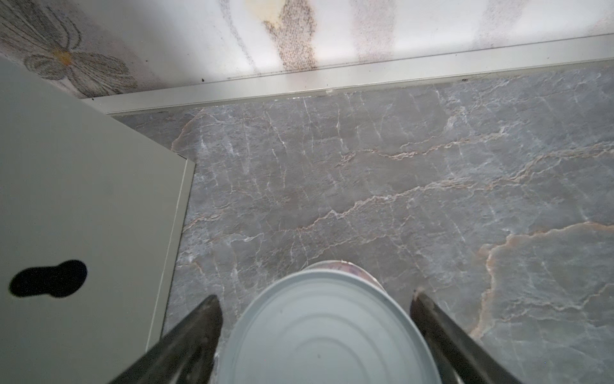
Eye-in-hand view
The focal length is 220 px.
How far does the camera sit from the can seen at (327, 335)?
3 inches
